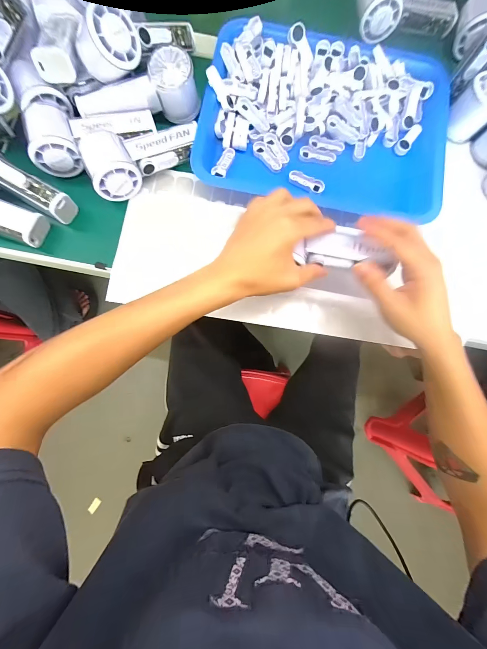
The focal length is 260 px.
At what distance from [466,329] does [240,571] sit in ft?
1.452

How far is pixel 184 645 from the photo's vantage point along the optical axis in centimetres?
15.7

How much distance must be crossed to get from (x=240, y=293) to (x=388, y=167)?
1.025ft

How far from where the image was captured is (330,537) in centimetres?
32.6

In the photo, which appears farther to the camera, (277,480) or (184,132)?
(277,480)

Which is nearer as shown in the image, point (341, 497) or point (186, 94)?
point (186, 94)

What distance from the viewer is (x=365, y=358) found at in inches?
41.20

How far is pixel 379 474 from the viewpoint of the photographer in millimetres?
923

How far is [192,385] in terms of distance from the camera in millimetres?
510

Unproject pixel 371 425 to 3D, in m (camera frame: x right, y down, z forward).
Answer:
(0.494, 0.392, 1.012)

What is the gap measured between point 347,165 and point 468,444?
384mm

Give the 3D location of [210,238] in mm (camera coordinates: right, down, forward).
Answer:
(-44, -115, 353)

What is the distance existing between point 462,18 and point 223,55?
374 millimetres

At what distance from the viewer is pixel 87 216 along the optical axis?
1.167 ft

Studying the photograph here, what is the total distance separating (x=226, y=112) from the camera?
1.171 feet

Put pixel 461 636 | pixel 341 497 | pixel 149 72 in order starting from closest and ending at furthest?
pixel 461 636, pixel 149 72, pixel 341 497

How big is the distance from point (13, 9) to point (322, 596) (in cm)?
67.8

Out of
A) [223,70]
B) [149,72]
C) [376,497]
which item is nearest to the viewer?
[149,72]

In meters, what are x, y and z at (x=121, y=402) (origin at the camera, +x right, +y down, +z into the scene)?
(-0.261, 0.166, 0.559)

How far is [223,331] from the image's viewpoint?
0.536 metres

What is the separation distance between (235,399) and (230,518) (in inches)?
8.85

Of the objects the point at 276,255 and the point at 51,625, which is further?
the point at 276,255

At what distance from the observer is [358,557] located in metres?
0.299
